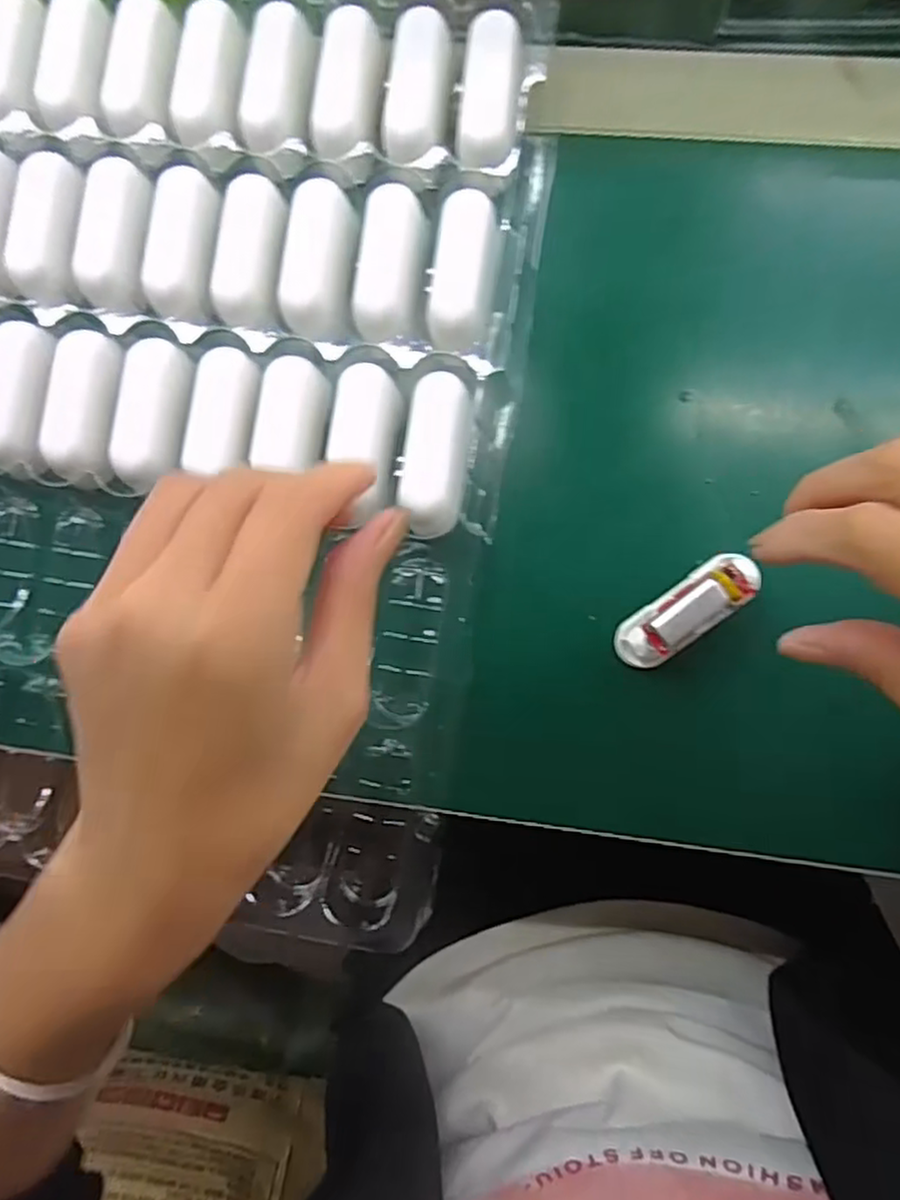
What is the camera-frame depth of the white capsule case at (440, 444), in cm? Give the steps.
Edges: (448, 370), (424, 537)
True size across the line of sight ≈ 6.9 cm
Apparent size = √((448 - 424)² + (537 - 370)²) = 169 px
Focal length ≈ 690 px
Distance = focal length × true size / apparent size = 690 × 6.9 / 169 = 28.2 cm
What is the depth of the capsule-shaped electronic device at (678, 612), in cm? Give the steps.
Edges: (619, 660), (755, 562)
True size across the line of sight ≈ 6.6 cm
Apparent size = √((755 - 619)² + (660 - 562)²) = 168 px
Distance = focal length × true size / apparent size = 690 × 6.6 / 168 = 27.1 cm
